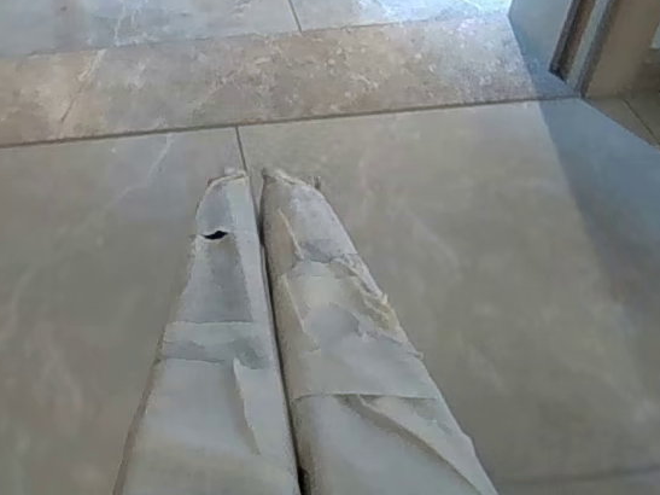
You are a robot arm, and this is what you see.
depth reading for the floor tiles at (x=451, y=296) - 99.8 centimeters.
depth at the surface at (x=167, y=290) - 94.8 centimeters.
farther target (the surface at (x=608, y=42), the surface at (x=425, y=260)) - The surface at (x=608, y=42).
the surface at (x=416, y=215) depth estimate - 109.1 centimeters.
